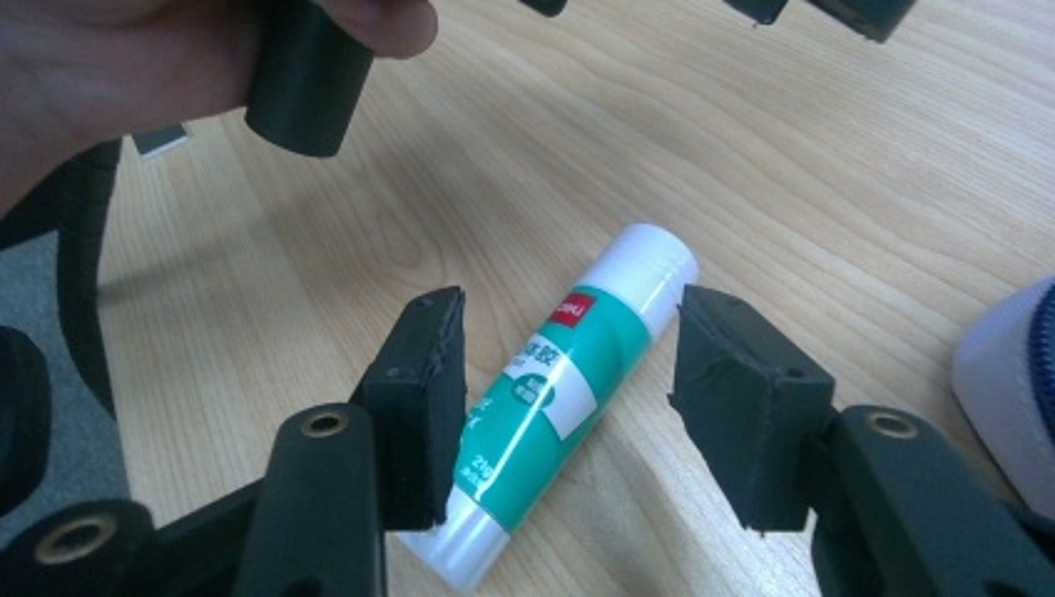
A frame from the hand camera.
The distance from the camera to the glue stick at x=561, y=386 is 12.0 cm.
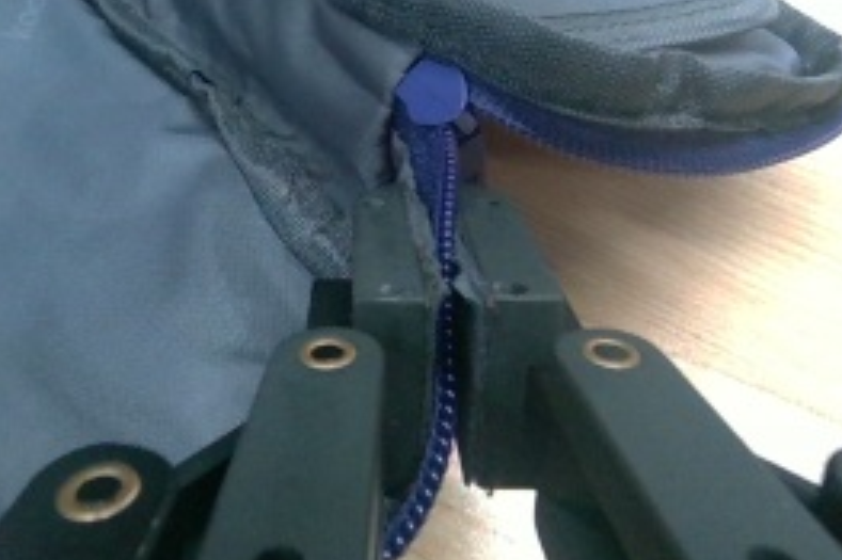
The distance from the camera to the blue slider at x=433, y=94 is 10.8 cm.
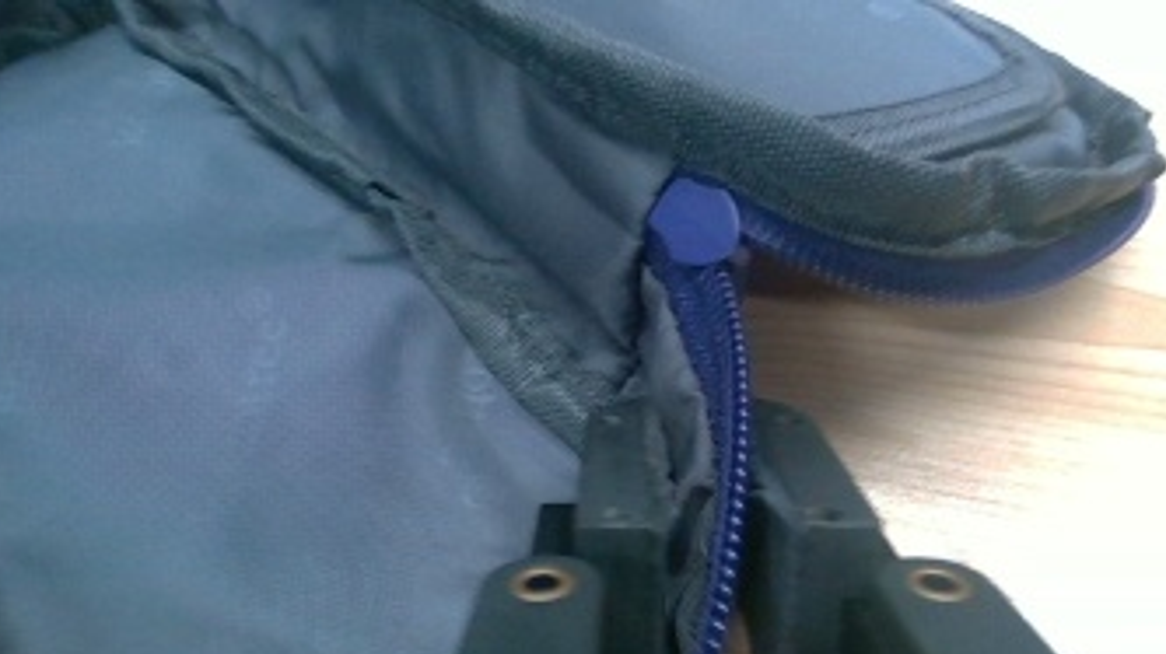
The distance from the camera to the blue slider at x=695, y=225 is 8.7 cm.
